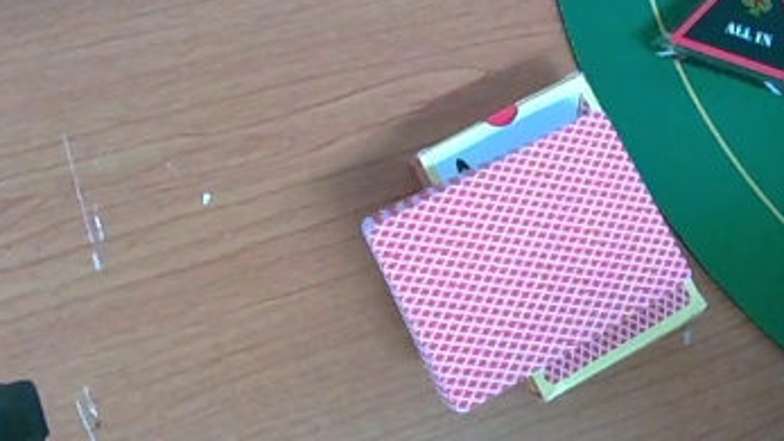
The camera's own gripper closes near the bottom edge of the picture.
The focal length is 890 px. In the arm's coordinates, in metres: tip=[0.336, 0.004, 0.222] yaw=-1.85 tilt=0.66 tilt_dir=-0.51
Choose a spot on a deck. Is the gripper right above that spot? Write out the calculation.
Deck: at (529, 270)
Where the gripper would land: (348, 346)
Error right in the picture ≈ 0.054 m
Error up in the picture ≈ 0.025 m
Picture right, in the arm's axes = (cos(yaw), sin(yaw)) = (cos(-1.85), sin(-1.85)) = (-0.276, -0.961)
Picture up, in the arm's axes = (-sin(yaw), cos(yaw)) = (0.961, -0.276)
Move = error right × picture right + error up × picture up = 0.054 × (-0.276, -0.961) + 0.025 × (0.961, -0.276) = (0.009, -0.059) m
New position = tip + move = (0.336, 0.004) + (0.009, -0.059) = (0.345, -0.055) m
Length of the move = √(0.009² + (-0.059)²) = 0.060 m
Lined up (within 0.02 m)? 0.060 ≥ 0.02, so no
